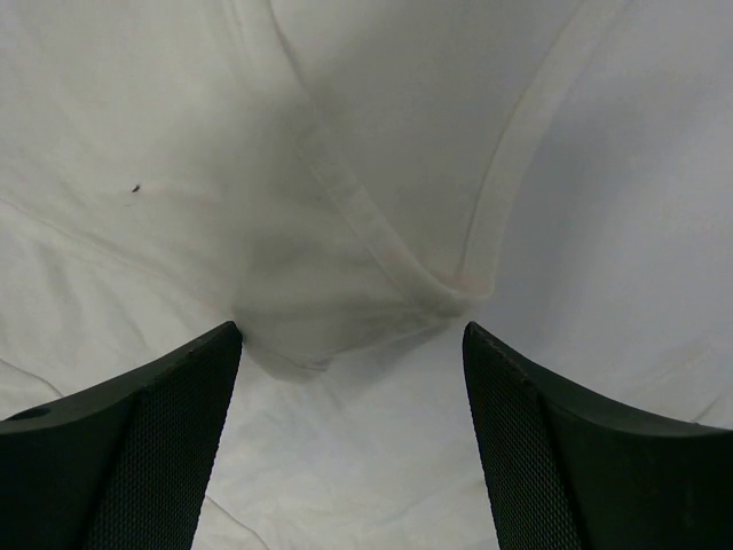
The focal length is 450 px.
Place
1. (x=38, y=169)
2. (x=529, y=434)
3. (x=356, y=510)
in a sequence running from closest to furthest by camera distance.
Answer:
1. (x=529, y=434)
2. (x=38, y=169)
3. (x=356, y=510)

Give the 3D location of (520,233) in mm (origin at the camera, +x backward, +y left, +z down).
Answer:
(-144, -49, -15)

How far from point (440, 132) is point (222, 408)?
0.337 ft

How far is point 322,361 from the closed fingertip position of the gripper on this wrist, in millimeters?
27

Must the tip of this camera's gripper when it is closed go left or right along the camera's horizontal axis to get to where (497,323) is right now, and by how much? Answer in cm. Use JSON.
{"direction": "right", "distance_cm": 5.2}

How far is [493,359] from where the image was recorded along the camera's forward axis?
114 mm

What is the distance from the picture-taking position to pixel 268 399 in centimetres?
17.8

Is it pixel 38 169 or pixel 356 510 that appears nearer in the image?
pixel 38 169

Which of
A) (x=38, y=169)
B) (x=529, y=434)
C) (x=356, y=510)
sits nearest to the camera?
(x=529, y=434)

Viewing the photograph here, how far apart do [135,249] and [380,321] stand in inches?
3.44

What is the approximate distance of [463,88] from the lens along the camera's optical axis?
125mm

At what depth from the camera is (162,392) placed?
0.094m

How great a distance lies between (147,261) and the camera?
153 millimetres

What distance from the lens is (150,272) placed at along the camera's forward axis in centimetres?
15.5

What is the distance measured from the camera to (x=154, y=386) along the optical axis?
92 millimetres

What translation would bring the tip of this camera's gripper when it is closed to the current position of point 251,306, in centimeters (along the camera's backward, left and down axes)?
(-1.1, 3.5, -0.7)

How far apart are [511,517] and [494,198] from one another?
88 millimetres

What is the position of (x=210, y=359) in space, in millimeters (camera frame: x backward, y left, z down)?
(-122, 42, 22)

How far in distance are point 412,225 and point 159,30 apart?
0.090 m

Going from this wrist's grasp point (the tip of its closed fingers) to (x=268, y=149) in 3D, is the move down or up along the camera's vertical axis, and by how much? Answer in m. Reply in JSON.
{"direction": "up", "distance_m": 0.056}

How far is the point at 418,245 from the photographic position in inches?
5.78

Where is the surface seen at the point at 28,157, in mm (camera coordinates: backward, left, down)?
(-138, 105, -38)

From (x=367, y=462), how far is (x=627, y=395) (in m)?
0.107

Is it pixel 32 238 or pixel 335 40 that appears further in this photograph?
pixel 32 238

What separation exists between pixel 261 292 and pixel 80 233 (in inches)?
2.48

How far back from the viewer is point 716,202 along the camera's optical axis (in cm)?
13.6
